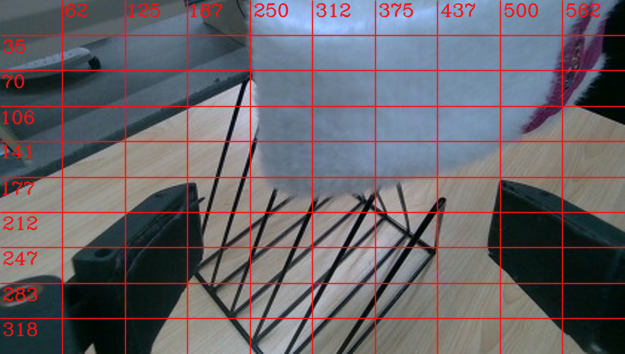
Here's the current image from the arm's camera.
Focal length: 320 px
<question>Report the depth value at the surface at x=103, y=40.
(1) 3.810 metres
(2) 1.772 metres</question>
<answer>(2) 1.772 metres</answer>
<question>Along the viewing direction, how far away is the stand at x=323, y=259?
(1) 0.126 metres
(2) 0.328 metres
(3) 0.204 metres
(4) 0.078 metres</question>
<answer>(2) 0.328 metres</answer>
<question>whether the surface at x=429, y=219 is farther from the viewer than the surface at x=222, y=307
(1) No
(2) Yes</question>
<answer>(1) No</answer>
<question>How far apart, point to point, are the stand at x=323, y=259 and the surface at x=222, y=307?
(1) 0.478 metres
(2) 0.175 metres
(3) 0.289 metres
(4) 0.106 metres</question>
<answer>(4) 0.106 metres</answer>
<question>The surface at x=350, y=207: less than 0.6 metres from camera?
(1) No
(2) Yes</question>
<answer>(2) Yes</answer>
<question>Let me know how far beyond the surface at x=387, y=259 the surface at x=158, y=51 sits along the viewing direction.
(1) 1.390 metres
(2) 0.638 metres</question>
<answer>(1) 1.390 metres</answer>
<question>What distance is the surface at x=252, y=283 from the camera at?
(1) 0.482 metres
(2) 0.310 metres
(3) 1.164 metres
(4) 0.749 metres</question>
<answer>(2) 0.310 metres</answer>
